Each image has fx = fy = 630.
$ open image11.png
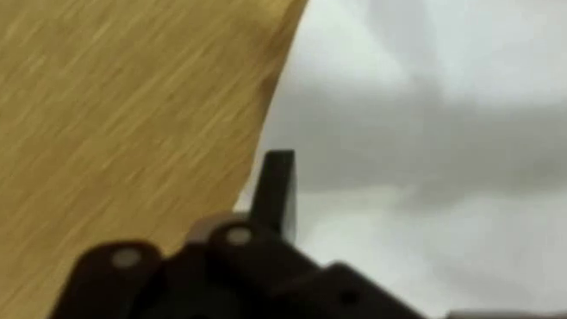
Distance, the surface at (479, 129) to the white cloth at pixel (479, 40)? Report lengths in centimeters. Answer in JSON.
{"answer_cm": 2.7}
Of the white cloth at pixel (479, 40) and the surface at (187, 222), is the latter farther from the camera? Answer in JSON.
{"answer": true}
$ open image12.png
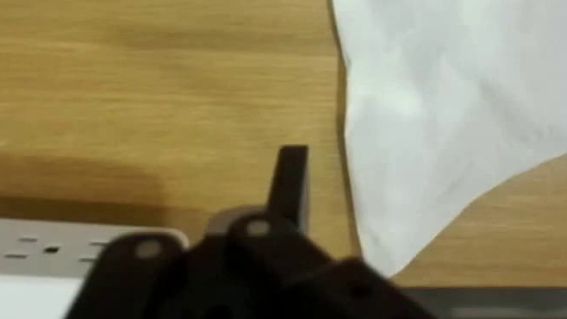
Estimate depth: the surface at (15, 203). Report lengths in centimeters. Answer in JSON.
{"answer_cm": 35.1}
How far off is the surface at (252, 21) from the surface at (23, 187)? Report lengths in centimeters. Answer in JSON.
{"answer_cm": 15.0}
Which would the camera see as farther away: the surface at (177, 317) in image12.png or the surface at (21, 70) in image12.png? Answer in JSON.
{"answer": "surface at (21, 70) in image12.png"}
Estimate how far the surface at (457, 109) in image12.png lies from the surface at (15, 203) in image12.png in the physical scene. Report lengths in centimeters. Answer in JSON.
{"answer_cm": 23.6}
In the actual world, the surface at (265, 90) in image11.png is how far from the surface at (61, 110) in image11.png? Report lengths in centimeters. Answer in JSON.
{"answer_cm": 5.7}
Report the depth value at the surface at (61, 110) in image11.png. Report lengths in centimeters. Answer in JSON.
{"answer_cm": 18.2}
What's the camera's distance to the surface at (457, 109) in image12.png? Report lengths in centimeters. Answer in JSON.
{"answer_cm": 31.5}
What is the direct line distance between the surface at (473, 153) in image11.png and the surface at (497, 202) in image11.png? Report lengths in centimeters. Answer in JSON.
{"answer_cm": 1.8}
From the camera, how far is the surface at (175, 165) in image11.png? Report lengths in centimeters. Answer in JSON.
{"answer_cm": 19.1}
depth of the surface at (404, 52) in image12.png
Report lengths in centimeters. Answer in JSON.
{"answer_cm": 30.2}
